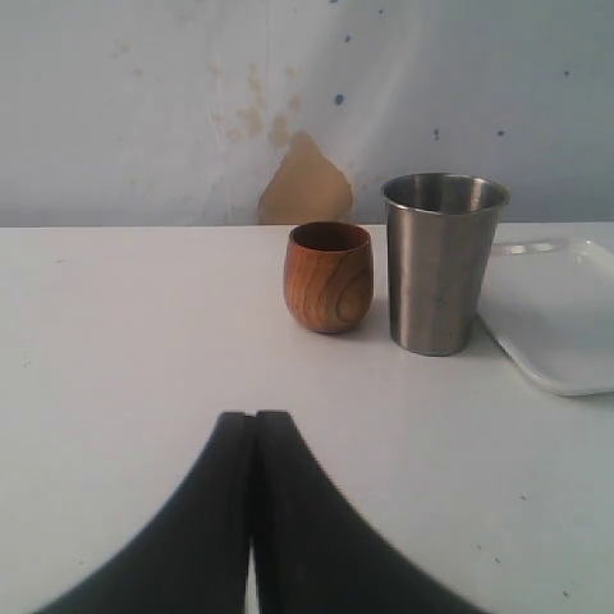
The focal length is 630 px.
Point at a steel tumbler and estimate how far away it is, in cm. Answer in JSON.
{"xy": [440, 262], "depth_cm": 43.3}
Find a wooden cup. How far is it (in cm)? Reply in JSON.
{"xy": [329, 275], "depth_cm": 47.4}
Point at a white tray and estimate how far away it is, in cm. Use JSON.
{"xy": [586, 320], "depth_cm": 50.9}
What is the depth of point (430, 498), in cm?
35.1
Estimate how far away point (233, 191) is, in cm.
75.0
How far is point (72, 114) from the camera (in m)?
0.71
